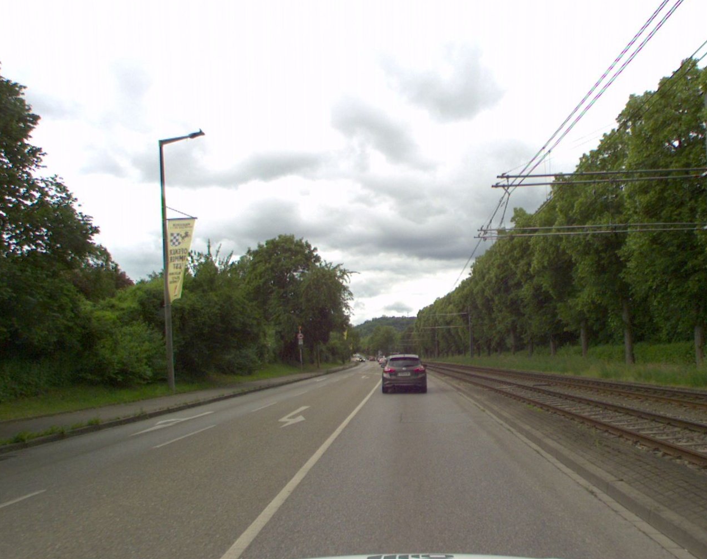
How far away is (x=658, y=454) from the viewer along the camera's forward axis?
600 centimetres

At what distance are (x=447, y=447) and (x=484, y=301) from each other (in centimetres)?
6395

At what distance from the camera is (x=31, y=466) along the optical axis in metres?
8.51

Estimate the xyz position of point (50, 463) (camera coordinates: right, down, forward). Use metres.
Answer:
(-4.82, 2.94, 8.88)

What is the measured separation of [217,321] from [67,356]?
374 inches

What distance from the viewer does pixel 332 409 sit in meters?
14.8

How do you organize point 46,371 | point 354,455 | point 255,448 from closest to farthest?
point 354,455
point 255,448
point 46,371

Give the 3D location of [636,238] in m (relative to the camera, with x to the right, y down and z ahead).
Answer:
(13.25, -1.89, 24.60)

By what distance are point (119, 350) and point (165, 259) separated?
5.40m

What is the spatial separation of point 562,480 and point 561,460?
123cm

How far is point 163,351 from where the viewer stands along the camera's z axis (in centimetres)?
2609

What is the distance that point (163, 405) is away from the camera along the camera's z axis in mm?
18998

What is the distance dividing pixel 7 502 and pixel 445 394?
15.3 meters

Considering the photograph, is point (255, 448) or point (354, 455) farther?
point (255, 448)

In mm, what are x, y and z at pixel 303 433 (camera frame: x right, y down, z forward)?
(-907, 2914, 10199)

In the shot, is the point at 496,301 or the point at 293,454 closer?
the point at 293,454

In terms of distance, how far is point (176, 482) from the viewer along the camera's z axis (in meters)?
6.59

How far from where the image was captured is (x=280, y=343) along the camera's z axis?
55.8 metres

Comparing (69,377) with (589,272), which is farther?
(589,272)

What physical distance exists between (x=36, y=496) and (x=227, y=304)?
77.7 feet

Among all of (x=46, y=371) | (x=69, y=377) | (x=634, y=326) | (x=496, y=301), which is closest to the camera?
(x=46, y=371)

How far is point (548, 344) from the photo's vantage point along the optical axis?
170 feet

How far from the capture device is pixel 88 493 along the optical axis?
6.31 meters
